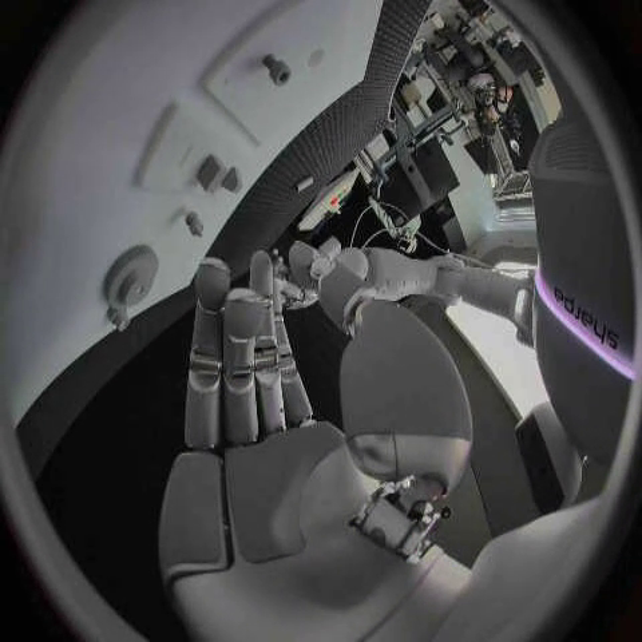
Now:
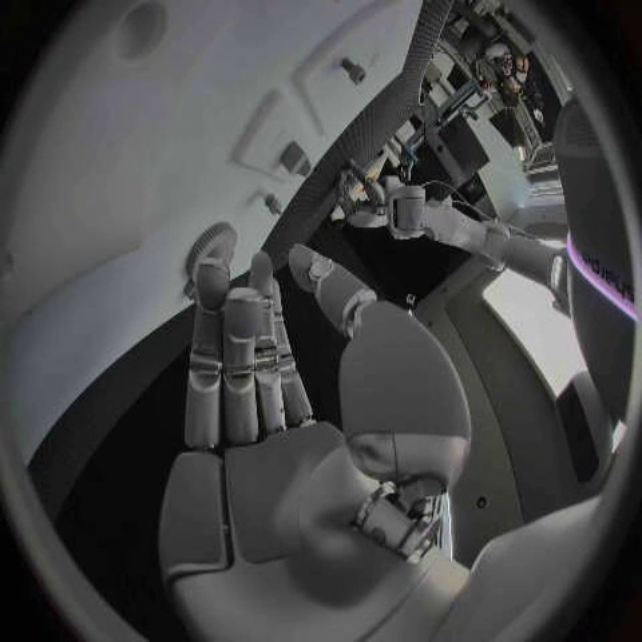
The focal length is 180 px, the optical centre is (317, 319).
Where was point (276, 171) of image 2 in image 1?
[195, 188]
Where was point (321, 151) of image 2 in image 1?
[263, 162]
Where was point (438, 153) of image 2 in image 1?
[408, 173]
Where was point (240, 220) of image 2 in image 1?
[159, 241]
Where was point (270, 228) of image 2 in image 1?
[208, 242]
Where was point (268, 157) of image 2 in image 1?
[178, 175]
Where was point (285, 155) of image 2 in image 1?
[202, 171]
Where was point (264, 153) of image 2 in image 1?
[172, 171]
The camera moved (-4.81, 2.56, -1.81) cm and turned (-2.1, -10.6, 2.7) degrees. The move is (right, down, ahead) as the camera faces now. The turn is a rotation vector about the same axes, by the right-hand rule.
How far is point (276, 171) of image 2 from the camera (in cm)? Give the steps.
Match in image 1: (195, 188)
Lens distortion: too large to triangulate
Depth by eye ≈ 15.8 cm
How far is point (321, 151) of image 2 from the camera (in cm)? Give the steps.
Match in image 1: (263, 162)
Lens distortion: too large to triangulate
Depth by eye ≈ 21.1 cm
